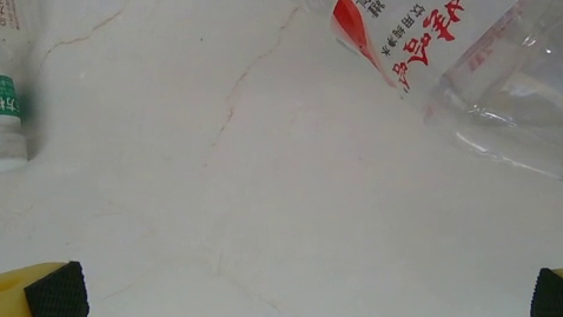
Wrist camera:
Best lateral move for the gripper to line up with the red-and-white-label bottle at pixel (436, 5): right.
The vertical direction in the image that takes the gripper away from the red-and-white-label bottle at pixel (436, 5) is down.
